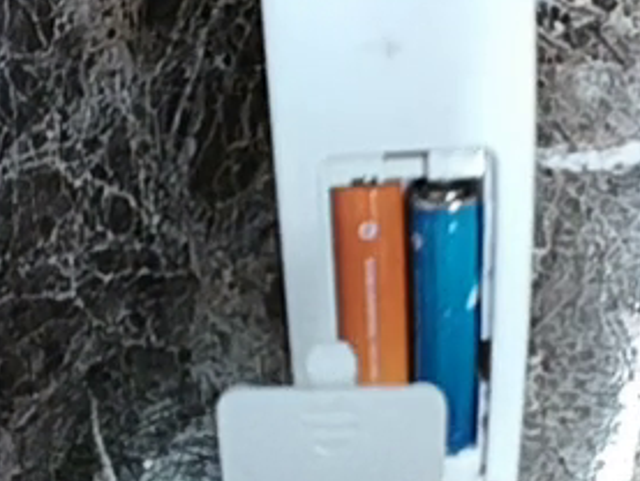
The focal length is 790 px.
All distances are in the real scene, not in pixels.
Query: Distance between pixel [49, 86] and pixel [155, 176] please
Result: approx 3.2 cm
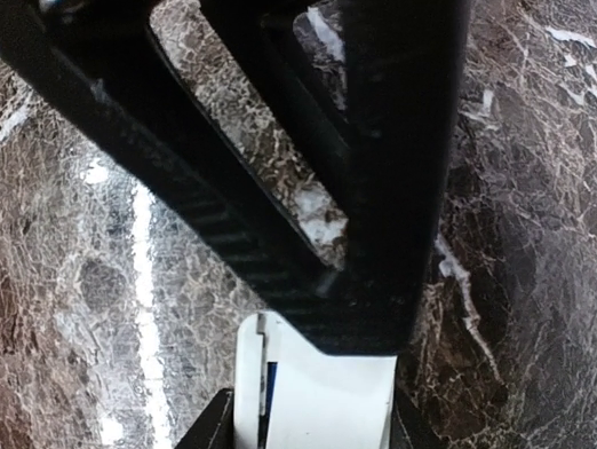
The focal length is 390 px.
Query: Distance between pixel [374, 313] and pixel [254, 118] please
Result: approx 8.1 cm
